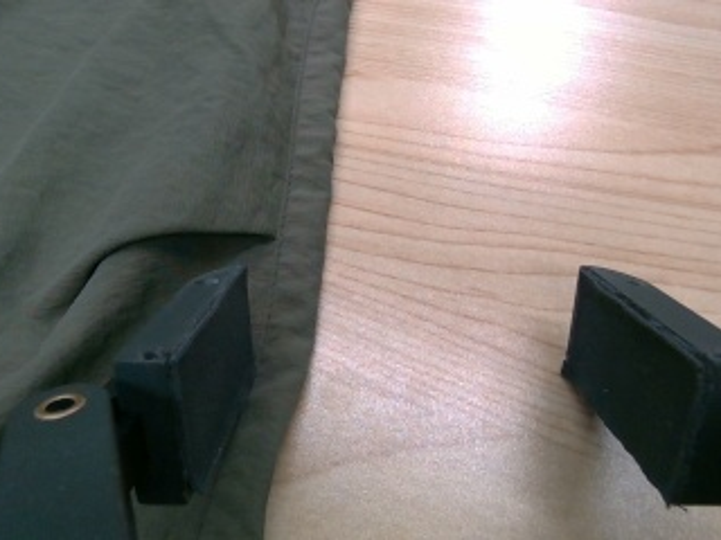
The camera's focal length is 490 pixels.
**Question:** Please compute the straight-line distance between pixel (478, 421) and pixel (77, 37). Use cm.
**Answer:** 16.9 cm

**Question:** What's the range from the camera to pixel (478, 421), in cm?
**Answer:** 10.0 cm

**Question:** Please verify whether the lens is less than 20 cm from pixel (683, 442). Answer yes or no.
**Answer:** yes

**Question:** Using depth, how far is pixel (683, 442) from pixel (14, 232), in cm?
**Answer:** 14.2 cm

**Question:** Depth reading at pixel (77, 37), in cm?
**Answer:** 16.0 cm

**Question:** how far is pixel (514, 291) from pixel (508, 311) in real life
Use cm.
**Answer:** 0.6 cm

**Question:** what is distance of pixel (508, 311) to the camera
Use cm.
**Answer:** 11.2 cm

